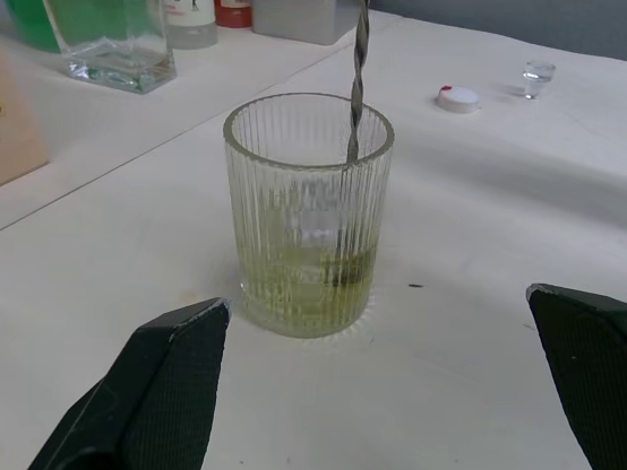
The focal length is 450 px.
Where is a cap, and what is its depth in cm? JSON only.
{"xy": [456, 97], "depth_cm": 41.1}
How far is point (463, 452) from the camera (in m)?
0.177
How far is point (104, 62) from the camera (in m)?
0.389
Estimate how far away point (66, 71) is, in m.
0.427
